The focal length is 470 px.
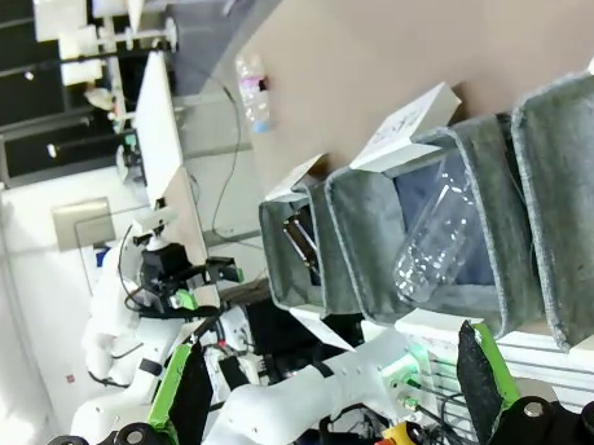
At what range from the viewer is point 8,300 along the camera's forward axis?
4.425 metres

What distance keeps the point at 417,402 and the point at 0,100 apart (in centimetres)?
637.0

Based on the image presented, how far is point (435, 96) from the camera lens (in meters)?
0.492

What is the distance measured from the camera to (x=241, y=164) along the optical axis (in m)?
2.762

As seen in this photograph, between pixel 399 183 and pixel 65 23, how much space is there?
257.46 inches

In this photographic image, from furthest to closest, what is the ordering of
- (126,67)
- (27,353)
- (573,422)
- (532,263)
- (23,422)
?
1. (126,67)
2. (27,353)
3. (23,422)
4. (532,263)
5. (573,422)

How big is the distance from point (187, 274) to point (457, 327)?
423 millimetres

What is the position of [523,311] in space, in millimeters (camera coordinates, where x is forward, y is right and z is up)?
(418, 220, -86)

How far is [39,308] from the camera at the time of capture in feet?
16.370

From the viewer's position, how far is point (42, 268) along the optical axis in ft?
16.754

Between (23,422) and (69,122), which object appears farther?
(69,122)

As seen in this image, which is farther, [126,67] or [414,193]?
[126,67]

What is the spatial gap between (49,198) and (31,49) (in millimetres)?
2193

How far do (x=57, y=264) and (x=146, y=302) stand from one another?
5.188 meters

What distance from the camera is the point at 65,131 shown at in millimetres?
5576

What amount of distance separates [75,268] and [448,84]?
18.325 ft

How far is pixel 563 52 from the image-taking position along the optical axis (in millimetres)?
382

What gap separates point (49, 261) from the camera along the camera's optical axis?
5.160 metres

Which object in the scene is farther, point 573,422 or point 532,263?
point 532,263

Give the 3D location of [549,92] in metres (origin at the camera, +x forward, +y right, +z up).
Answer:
(0.317, 0.193, 0.101)

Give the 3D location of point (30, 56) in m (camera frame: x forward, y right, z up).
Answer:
(5.519, -3.685, 2.304)

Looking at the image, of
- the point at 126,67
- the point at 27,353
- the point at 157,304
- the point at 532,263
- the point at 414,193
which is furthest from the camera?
the point at 126,67

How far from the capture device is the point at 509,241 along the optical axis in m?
0.417
